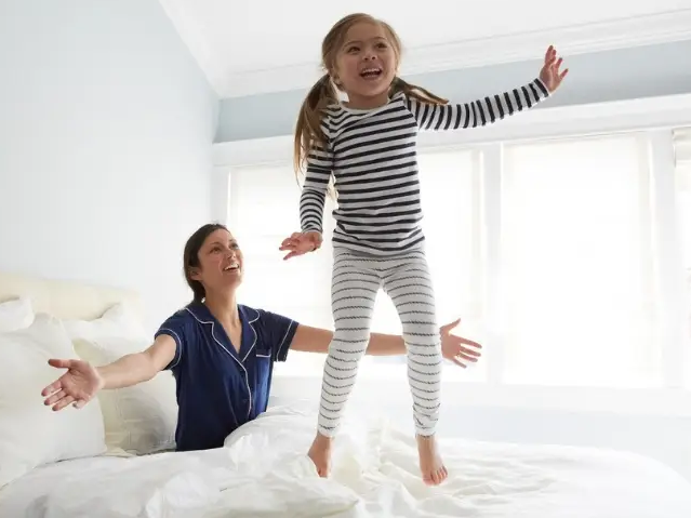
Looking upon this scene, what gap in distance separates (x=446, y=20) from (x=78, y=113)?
5.76ft

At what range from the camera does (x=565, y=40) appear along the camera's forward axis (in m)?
3.18

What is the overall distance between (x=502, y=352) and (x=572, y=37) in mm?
1508

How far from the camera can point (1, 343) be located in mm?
1644

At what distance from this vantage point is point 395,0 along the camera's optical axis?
3.16 metres

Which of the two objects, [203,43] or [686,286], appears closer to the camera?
[686,286]

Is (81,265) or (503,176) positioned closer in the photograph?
(81,265)

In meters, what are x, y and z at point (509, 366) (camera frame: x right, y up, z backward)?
(0.77, -0.50, -3.17)

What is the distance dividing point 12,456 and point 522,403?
7.40 ft

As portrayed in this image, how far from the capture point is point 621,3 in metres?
3.03

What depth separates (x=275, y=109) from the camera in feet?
12.1

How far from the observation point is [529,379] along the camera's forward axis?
123 inches

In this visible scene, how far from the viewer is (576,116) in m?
3.15

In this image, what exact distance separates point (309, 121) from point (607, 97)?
195 centimetres

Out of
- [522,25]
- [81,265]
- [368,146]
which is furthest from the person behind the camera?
[522,25]

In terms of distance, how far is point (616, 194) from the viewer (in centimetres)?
314

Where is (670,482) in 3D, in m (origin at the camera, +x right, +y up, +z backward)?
(0.80, -0.55, -1.68)

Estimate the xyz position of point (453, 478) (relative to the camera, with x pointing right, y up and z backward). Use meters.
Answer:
(0.26, -0.54, -1.66)

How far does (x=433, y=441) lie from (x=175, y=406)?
924 millimetres

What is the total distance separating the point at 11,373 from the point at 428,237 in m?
2.23

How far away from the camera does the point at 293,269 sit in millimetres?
3617

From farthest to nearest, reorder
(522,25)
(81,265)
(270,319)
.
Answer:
(522,25) > (81,265) > (270,319)

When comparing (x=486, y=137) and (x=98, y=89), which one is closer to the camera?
(x=98, y=89)
